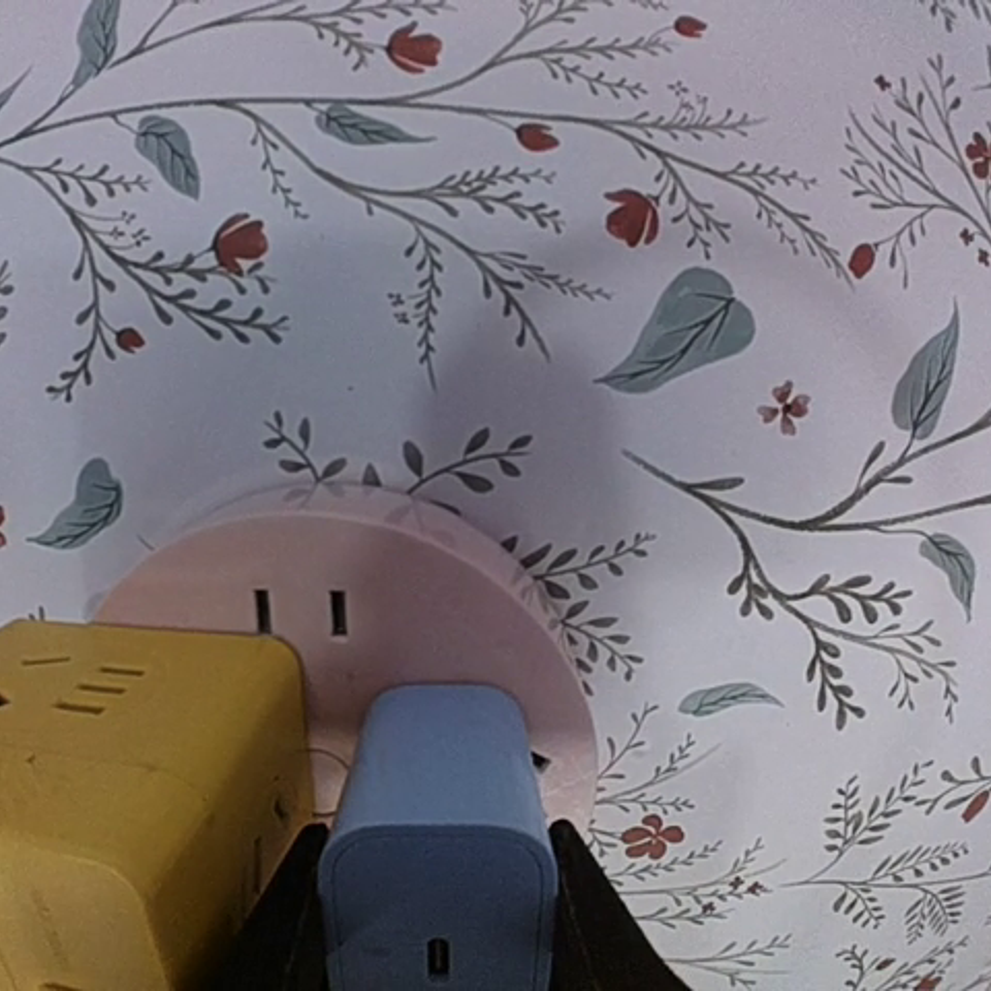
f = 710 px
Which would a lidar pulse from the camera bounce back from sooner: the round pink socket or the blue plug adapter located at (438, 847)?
the blue plug adapter
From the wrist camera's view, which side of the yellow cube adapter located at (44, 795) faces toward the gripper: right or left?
right
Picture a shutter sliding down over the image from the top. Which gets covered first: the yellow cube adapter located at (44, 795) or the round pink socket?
the round pink socket
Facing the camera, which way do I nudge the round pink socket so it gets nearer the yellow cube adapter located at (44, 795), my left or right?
right
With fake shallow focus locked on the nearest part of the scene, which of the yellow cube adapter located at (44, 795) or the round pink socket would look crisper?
the yellow cube adapter
